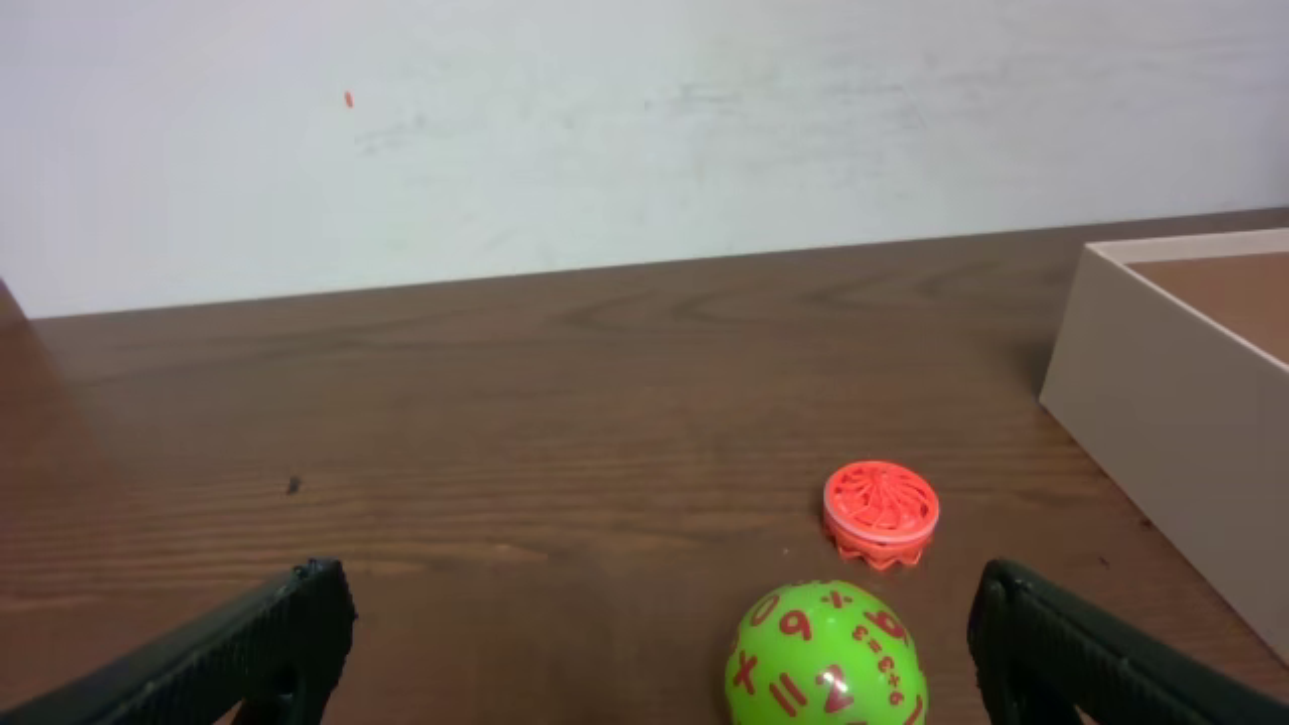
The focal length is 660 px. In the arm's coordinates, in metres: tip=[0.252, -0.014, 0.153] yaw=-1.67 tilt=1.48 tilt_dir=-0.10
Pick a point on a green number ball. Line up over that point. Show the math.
Green number ball: at (826, 655)
Spot straight below the gripper: below the image
Gap right in the image ≈ 0.048 m
Gap up in the image ≈ 0.060 m
Image right, in the arm's axes = (cos(yaw), sin(yaw)) = (cos(-1.67), sin(-1.67)) = (-0.099, -0.995)
Image up, in the arm's axes = (-sin(yaw), cos(yaw)) = (0.995, -0.099)
Move = gap right · image right + gap up · image up = 0.048 · (-0.099, -0.995) + 0.060 · (0.995, -0.099) = (0.055, -0.054) m
Goal = tip + move = (0.252, -0.014) + (0.055, -0.054) = (0.307, -0.068) m
Distance to move = √(0.055² + (-0.054)²) = 0.077 m
Lined up to begin with (within 0.02 m)? 0.077 ≥ 0.02, so no
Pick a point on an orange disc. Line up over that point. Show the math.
Orange disc: at (883, 512)
Spot straight below the gripper: below the image
Gap right in the image ≈ 0.100 m
Gap up in the image ≈ 0.157 m
Image right, in the arm's axes = (cos(yaw), sin(yaw)) = (cos(-1.67), sin(-1.67)) = (-0.099, -0.995)
Image up, in the arm's axes = (-sin(yaw), cos(yaw)) = (0.995, -0.099)
Move = gap right · image right + gap up · image up = 0.100 · (-0.099, -0.995) + 0.157 · (0.995, -0.099) = (0.146, -0.115) m
Goal = tip + move = (0.252, -0.014) + (0.146, -0.115) = (0.398, -0.129) m
Distance to move = √(0.146² + (-0.115)²) = 0.186 m
Lined up to begin with (within 0.02 m)? 0.186 ≥ 0.02, so no
